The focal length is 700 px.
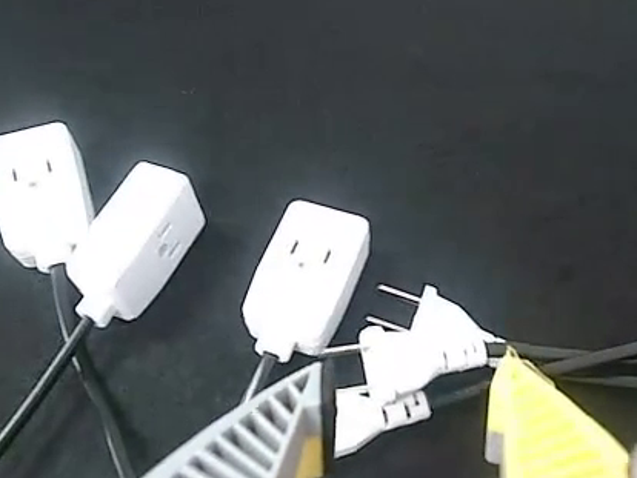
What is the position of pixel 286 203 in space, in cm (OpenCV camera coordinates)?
(-1.2, -1.4, 27.8)

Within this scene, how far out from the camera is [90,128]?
30.4 centimetres

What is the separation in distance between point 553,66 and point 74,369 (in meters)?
0.239

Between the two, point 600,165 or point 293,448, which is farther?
point 600,165

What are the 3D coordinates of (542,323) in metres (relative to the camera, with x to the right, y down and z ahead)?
(0.080, 0.030, 0.245)

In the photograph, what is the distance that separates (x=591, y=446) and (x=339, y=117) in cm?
22.1

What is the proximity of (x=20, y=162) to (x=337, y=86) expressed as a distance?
0.436 feet

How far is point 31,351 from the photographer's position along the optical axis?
0.808 ft

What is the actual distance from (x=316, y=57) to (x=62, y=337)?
0.166m

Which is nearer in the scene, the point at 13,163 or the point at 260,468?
the point at 260,468

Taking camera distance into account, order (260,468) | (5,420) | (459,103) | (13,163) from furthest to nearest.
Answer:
1. (459,103)
2. (13,163)
3. (5,420)
4. (260,468)

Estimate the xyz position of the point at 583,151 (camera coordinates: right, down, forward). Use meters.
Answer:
(0.112, -0.037, 0.290)

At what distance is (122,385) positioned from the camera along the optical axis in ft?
0.780

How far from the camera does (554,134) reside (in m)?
0.296

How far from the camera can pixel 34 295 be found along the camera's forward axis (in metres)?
0.259

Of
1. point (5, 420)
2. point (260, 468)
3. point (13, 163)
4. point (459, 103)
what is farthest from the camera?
point (459, 103)

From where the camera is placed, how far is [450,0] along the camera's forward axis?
0.346 meters

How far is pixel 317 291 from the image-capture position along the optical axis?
23.5 centimetres

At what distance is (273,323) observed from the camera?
0.232 metres

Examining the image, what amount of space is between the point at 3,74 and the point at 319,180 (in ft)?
0.500

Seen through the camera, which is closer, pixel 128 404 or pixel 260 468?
pixel 260 468

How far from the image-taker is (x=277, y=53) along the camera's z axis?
0.327 meters

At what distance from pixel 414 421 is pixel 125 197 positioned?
0.125m
